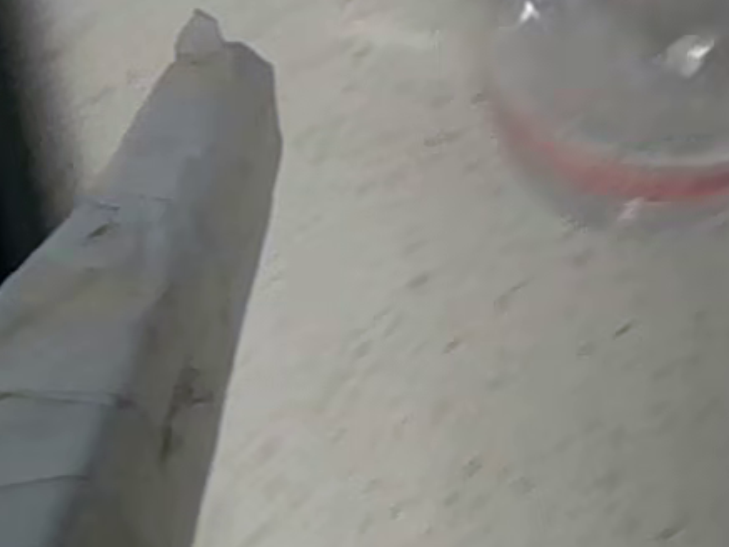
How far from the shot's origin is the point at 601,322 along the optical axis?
0.696 feet

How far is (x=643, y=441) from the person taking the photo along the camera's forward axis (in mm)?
209

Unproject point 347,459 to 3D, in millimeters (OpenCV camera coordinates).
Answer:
(-2, 36, 219)

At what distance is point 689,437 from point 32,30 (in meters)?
0.16

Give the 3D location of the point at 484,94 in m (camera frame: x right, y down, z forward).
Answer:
(0.025, -0.037, 0.220)

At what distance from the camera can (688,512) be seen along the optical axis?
20.7cm

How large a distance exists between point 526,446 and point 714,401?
3.8 cm

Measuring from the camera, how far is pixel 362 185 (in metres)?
0.22

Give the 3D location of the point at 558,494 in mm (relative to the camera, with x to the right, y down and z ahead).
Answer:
(38, 43, 211)

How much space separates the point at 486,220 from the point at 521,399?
3.6 cm

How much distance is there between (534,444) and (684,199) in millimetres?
58

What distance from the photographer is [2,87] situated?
9.54 inches

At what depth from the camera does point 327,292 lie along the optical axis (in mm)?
222

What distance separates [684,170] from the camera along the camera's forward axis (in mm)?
208

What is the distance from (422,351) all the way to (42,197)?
0.288ft

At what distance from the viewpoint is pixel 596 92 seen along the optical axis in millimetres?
213

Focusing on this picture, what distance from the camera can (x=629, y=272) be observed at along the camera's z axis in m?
0.21

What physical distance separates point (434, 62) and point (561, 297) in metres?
0.06
